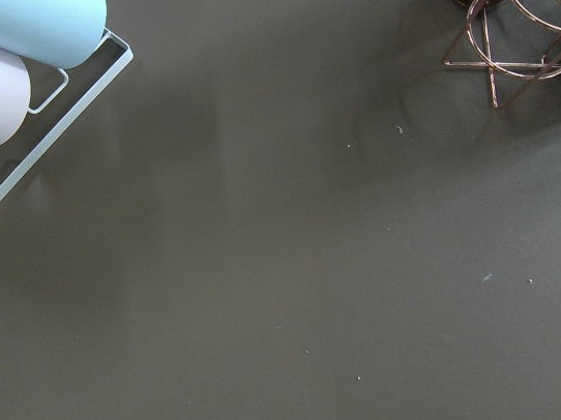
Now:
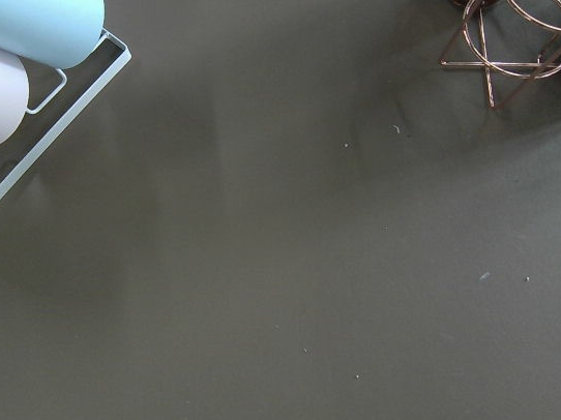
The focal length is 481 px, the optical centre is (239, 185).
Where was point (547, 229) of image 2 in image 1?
[550, 230]
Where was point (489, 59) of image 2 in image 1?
[492, 59]
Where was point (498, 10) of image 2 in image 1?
[502, 10]
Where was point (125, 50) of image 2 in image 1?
[127, 49]
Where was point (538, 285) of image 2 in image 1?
[541, 286]
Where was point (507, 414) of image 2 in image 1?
[510, 416]
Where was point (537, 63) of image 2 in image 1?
[541, 64]
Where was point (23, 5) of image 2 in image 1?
[24, 5]
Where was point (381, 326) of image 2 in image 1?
[383, 327]
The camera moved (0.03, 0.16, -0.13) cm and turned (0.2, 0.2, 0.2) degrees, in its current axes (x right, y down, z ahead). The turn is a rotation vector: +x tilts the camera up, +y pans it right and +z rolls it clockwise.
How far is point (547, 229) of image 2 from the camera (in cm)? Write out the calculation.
In image 1: (550, 230)
Lens distortion: small
With the camera's turn undone = (550, 230) rotated by (-0.2, -0.2, -0.2) degrees = (548, 231)
Shift in y = 231 − 229 = 2 px, too small to triangulate
Depth ≈ 38.7 cm
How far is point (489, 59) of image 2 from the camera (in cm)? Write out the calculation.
In image 1: (492, 59)
Lens distortion: small
With the camera's turn undone = (492, 59) rotated by (-0.2, -0.2, -0.2) degrees = (489, 60)
Shift in y = 60 − 59 = 1 px, too small to triangulate
Depth ≈ 42.9 cm
